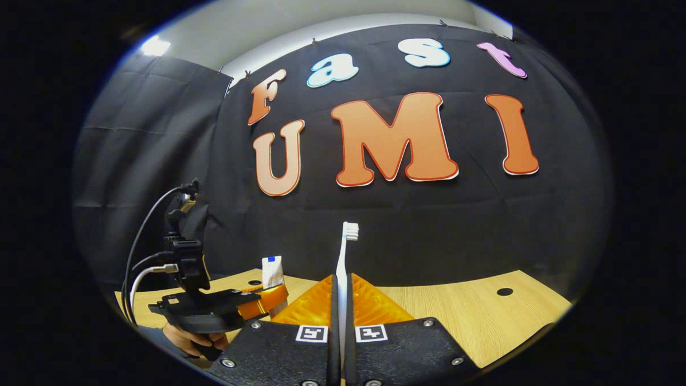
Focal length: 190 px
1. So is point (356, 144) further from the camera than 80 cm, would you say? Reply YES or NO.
NO
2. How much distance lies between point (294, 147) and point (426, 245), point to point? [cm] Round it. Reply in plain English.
Between point (294, 147) and point (426, 245), the distance is 56 cm.
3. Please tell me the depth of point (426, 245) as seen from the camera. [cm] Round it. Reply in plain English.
The distance between the lens and point (426, 245) is 45 cm.
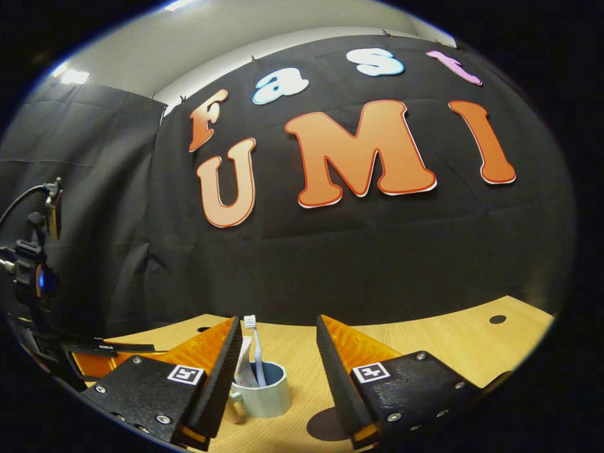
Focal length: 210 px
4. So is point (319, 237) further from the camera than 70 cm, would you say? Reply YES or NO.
NO
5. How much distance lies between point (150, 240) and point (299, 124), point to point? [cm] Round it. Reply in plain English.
Between point (150, 240) and point (299, 124), the distance is 82 cm.
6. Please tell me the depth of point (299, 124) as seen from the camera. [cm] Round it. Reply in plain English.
The distance between the lens and point (299, 124) is 51 cm.
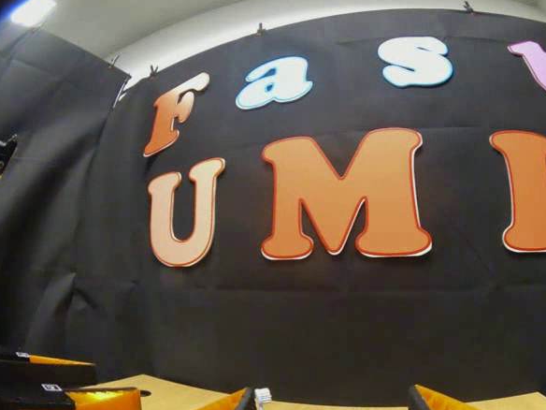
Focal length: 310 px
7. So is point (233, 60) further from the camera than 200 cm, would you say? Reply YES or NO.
NO
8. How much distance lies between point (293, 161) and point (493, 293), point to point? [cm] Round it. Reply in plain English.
Between point (293, 161) and point (493, 293), the distance is 51 cm.
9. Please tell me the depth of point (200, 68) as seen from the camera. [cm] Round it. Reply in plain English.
The distance between the lens and point (200, 68) is 98 cm.
